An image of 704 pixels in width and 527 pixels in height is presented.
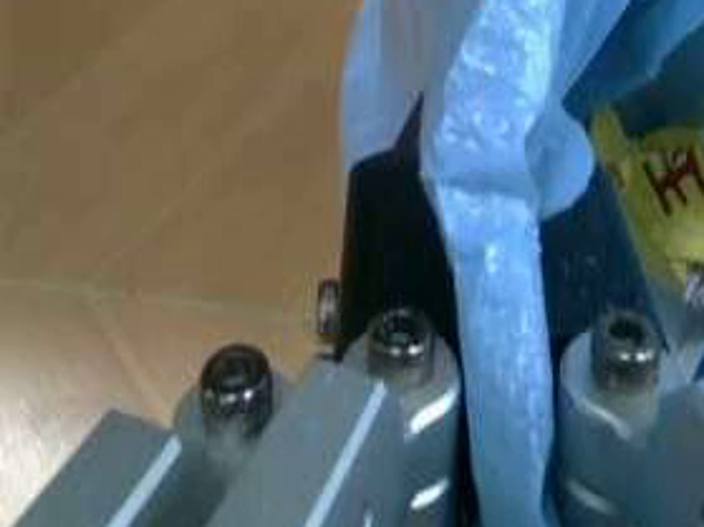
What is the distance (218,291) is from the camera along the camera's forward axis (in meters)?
0.838

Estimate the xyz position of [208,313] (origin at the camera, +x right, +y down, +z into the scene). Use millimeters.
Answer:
(-140, 35, 832)

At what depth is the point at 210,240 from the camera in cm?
84.6

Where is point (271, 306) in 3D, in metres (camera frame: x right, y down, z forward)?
(-0.079, 0.030, 0.844)

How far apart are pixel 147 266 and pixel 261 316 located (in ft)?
0.387

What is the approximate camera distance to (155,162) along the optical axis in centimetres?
85.2

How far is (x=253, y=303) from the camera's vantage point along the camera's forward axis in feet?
2.761

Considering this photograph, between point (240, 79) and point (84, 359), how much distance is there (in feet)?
0.867

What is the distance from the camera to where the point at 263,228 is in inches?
33.74

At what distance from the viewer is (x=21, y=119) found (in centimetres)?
83.9

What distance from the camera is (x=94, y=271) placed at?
0.823m

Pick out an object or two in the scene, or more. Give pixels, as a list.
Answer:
- yellow wrapper (667, 195)

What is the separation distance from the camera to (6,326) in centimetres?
80.1

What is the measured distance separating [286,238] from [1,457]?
0.301 metres
